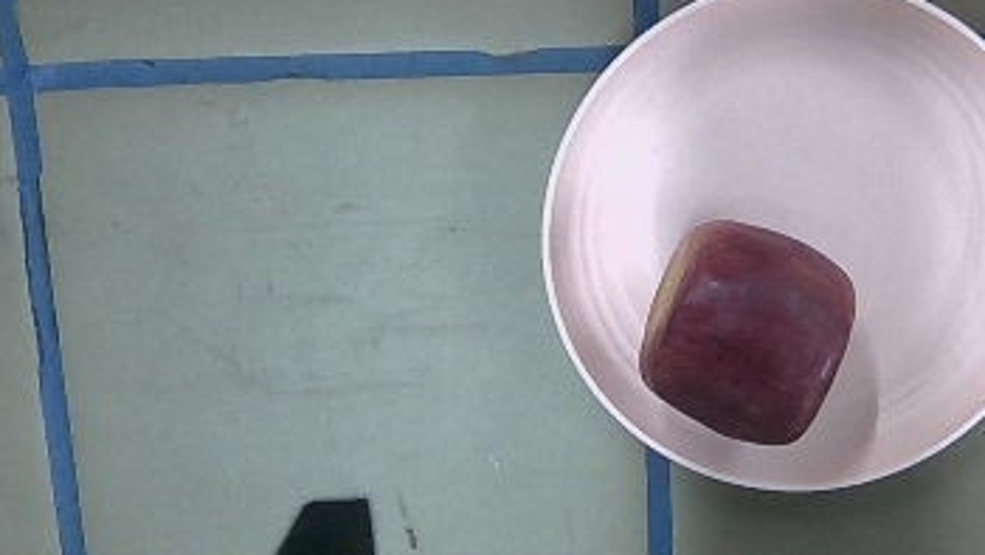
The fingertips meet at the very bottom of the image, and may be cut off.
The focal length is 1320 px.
**Question:** What would it take, sideways and vertically, for the arm to point at the bowl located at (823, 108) in m?
**Answer:** 0.038 to the right, 0.004 up

**Question:** How far must I push the gripper forward so the fingertips line up with the bowl in m? Number only.
**Answer:** 0.357

